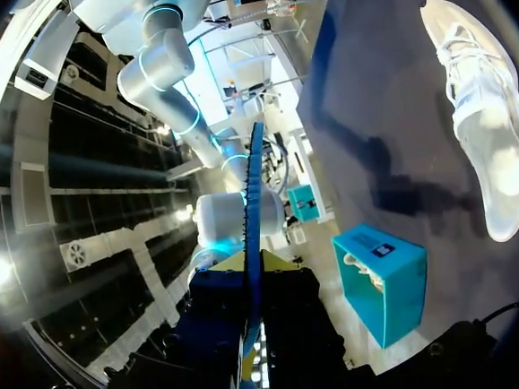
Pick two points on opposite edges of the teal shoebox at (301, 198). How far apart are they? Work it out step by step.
Actual size ≈ 30.2 cm
Edges: (297, 186), (308, 220)
Apparent size = sqrt((308 - 297)^2 + (220 - 186)^2) = 36 px
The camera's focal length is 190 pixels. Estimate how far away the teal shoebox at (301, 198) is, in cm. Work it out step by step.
Depth = focal length * actual size / apparent size = 190 * 30.2 / 36 = 159.4 cm
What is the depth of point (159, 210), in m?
5.404
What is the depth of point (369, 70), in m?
0.318
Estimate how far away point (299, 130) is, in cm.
152.3
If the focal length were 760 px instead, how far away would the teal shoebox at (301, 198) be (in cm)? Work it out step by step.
Depth = focal length * actual size / apparent size = 760 * 30.2 / 36 = 637.6 cm
